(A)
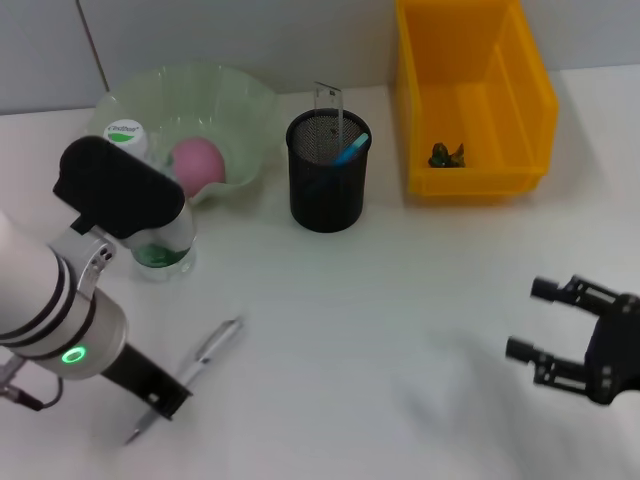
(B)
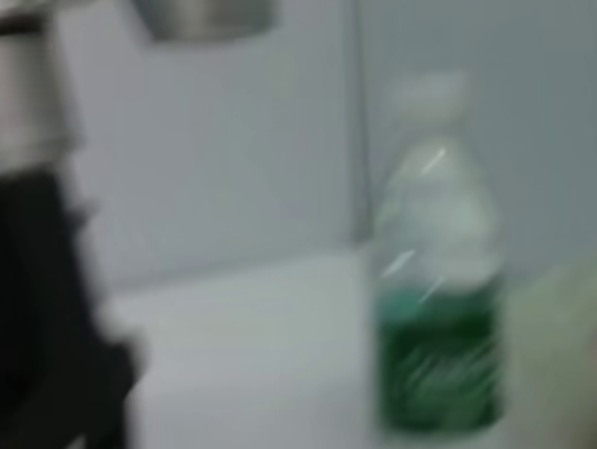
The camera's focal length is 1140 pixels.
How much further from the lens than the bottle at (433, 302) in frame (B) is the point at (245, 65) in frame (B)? by 490 millimeters
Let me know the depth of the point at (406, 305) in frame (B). That's 483 millimeters.
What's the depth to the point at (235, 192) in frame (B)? Its depth is about 985 millimeters.
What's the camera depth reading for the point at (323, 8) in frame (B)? The depth is 993 millimeters.
